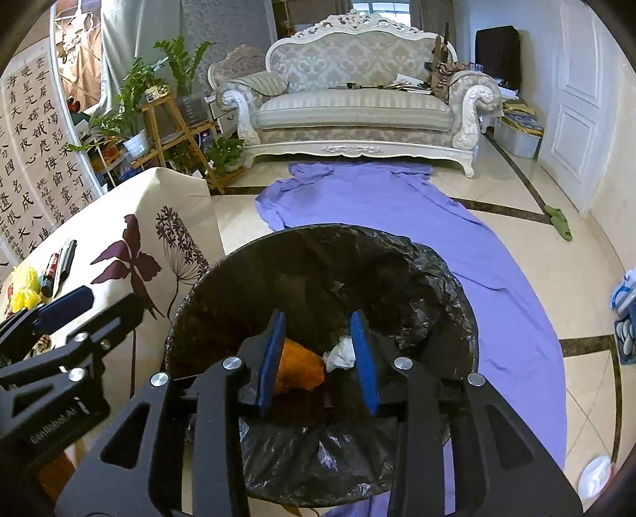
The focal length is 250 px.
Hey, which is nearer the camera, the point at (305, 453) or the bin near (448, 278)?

the point at (305, 453)

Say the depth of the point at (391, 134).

1.311m

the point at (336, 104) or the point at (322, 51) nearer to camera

the point at (336, 104)

